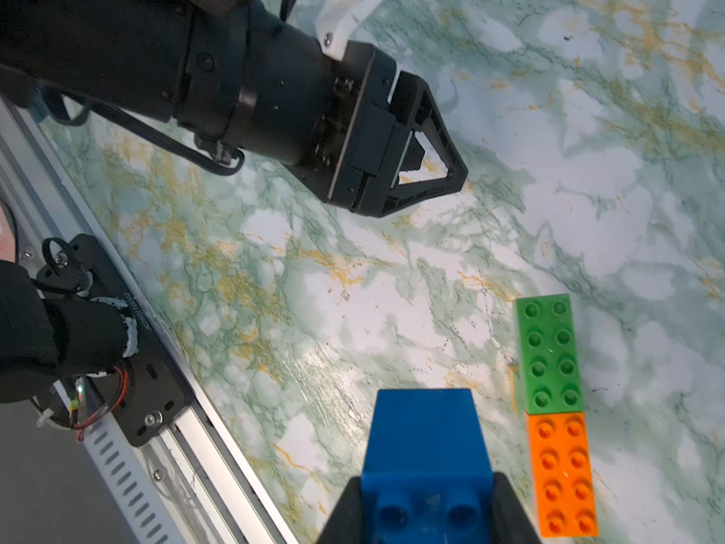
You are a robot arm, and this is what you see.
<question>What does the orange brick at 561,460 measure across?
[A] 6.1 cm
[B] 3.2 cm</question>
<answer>B</answer>
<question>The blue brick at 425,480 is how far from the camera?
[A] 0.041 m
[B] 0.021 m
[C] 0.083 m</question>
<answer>C</answer>
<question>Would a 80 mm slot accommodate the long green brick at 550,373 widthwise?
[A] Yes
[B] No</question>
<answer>A</answer>
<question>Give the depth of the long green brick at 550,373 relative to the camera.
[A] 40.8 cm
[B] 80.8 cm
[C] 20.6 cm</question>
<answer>C</answer>
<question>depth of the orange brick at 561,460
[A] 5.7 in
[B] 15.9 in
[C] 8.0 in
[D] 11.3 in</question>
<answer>C</answer>
